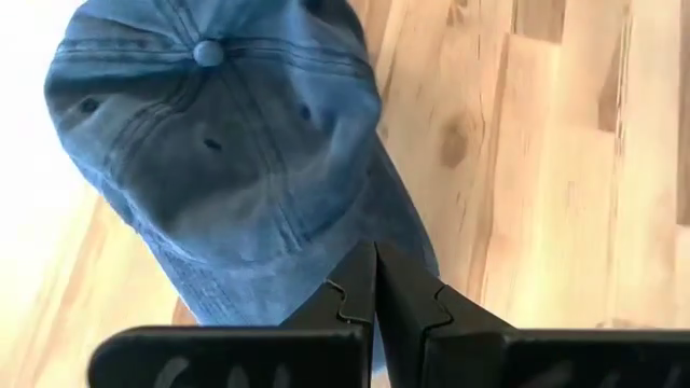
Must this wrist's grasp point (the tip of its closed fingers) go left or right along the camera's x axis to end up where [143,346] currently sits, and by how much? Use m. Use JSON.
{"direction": "left", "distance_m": 0.030}

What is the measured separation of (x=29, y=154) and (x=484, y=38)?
0.344 metres

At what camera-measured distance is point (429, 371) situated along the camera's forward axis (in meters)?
0.060

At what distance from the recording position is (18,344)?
215 millimetres

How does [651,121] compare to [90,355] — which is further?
[651,121]

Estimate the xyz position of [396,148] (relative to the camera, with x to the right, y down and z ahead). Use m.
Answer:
(0.034, -0.035, 0.248)

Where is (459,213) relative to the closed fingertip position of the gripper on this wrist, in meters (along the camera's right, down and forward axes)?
(0.067, -0.008, 0.131)

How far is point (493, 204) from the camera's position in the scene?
0.242 metres

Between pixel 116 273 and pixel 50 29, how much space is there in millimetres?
196

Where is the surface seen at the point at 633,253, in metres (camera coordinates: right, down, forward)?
(0.196, 0.038, 0.237)

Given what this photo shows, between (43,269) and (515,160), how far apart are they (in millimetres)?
329

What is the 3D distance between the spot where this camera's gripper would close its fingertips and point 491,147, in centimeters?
17.8

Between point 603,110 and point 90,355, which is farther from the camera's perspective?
point 603,110

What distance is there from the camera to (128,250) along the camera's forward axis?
0.230 meters

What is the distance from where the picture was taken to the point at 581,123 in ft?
0.844

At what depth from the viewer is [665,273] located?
23.4 cm

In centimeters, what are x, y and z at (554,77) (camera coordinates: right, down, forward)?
(15.9, -9.2, 26.5)

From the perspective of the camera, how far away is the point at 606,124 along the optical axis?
0.845 ft

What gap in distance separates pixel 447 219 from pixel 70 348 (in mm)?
255

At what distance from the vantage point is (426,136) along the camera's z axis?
251mm

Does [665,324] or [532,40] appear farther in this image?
[532,40]

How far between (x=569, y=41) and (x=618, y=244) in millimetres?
160

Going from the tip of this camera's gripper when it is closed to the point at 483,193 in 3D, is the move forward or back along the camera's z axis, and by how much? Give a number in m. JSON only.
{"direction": "forward", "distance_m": 0.134}

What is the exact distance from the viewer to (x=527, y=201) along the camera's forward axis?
24.3cm

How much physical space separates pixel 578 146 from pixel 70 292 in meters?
0.363
